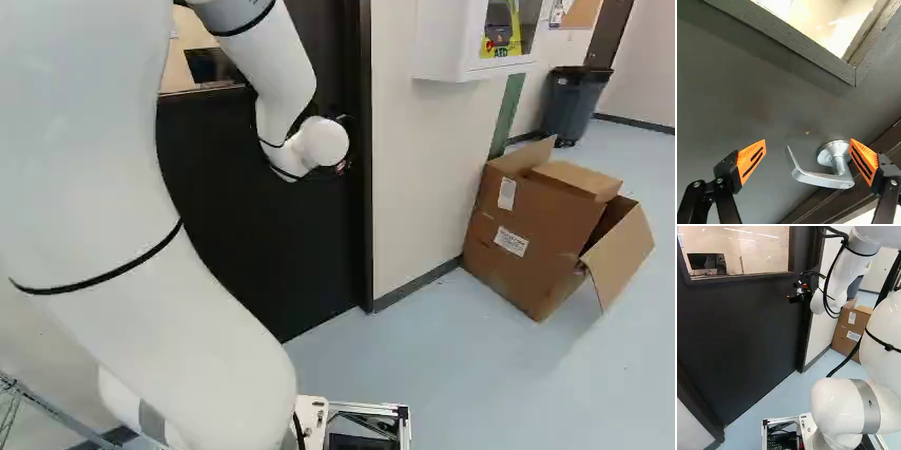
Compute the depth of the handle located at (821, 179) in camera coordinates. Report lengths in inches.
around 6.8 inches
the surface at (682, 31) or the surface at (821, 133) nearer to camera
the surface at (682, 31)
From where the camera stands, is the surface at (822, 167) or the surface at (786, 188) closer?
the surface at (822, 167)
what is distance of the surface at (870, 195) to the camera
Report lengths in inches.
around 7.9 inches
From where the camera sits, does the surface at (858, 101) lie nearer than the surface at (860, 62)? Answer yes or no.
no
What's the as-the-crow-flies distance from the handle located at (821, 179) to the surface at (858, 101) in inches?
around 5.7 inches
